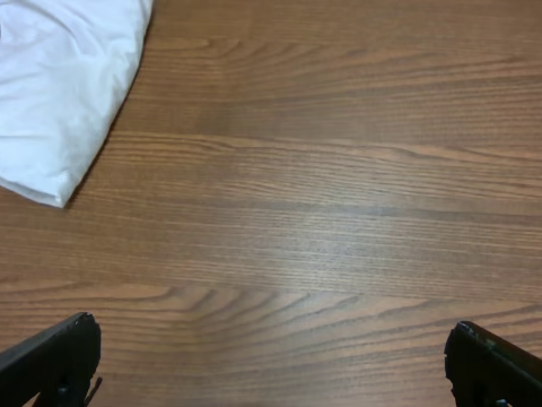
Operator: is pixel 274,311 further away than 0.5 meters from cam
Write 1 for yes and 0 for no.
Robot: 0
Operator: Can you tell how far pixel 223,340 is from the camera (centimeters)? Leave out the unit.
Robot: 34.5
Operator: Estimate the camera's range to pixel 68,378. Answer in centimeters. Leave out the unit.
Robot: 8.3
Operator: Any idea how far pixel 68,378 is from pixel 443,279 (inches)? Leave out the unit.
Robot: 14.0
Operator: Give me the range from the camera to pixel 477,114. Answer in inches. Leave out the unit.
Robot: 16.0
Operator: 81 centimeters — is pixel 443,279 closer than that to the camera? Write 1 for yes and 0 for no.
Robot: 1
